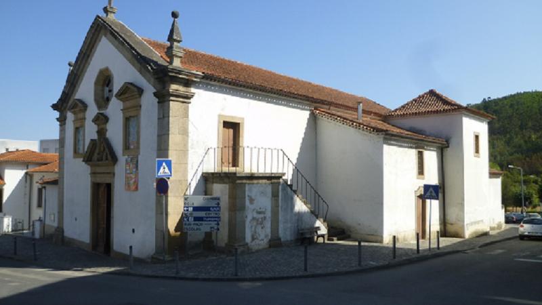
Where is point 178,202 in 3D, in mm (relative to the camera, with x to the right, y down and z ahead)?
(-3007, 1641, 14047)

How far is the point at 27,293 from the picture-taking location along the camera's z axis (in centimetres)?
953

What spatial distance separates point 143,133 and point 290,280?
7366mm

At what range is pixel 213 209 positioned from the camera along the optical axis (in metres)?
12.5

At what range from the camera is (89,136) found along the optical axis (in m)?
18.2

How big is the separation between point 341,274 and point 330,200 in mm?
7581

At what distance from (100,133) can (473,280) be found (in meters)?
14.0

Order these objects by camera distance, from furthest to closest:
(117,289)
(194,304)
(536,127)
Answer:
(536,127)
(117,289)
(194,304)

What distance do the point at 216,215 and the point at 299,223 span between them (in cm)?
489

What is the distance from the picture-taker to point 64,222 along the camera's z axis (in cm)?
1936

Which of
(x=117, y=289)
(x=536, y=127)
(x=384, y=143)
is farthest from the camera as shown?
(x=536, y=127)

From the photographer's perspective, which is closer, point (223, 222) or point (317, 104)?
point (223, 222)

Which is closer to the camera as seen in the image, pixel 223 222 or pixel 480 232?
pixel 223 222

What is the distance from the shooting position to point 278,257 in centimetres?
1384

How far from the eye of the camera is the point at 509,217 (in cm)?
4094

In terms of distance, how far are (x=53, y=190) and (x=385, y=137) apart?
54.0 ft

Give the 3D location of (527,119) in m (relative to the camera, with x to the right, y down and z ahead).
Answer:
(45.49, -5.83, 76.62)

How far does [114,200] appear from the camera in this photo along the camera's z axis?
1617 cm

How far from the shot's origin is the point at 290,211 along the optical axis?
16.0m

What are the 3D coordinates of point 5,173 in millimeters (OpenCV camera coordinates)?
(-17117, 1334, 27875)

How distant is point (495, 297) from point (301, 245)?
830 cm

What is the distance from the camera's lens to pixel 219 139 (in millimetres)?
15570

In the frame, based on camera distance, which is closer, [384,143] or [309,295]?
[309,295]
